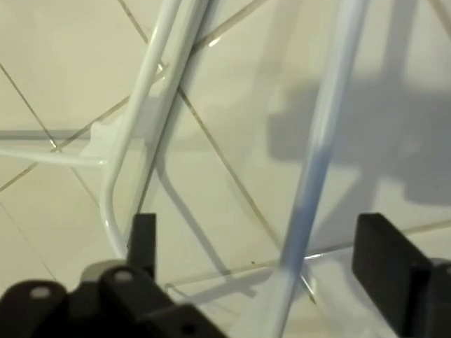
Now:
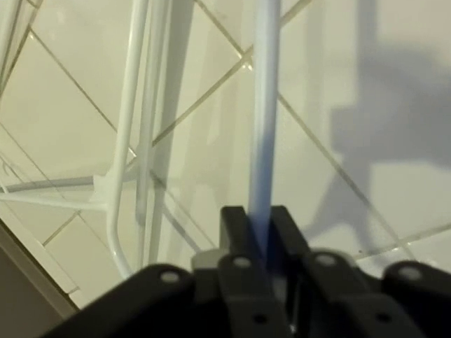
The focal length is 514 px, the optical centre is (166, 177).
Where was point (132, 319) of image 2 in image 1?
on the gripper
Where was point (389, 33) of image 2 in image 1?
[292, 65]
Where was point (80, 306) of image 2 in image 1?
out of view
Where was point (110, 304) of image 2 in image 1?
on the gripper
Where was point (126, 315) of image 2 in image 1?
on the gripper
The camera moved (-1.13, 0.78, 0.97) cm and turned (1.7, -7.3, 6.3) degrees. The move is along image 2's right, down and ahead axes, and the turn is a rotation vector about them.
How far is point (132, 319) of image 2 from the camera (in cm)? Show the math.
Same point in image 1: it moves with the camera, so can't triangulate
Depth ≈ 10.4 cm
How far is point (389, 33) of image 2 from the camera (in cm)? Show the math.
Same point in image 1: (292, 65)
Lens distortion: small
Corrected for the turn = (292, 65) rotated by (-1.7, 7.3, -6.3) degrees = (350, 60)
Shift in x = 350 - 389 = -39 px
Pixels from centre = 350 - 166 = 184 px
Depth = (focal length · move right - pixels from centre · move ahead) / shift = (514 · (-1.13) - 184 · 0.97) / (-39) = (-580.82 - 178.48) / (-39) = -759.3 / (-39) = 19.5 cm
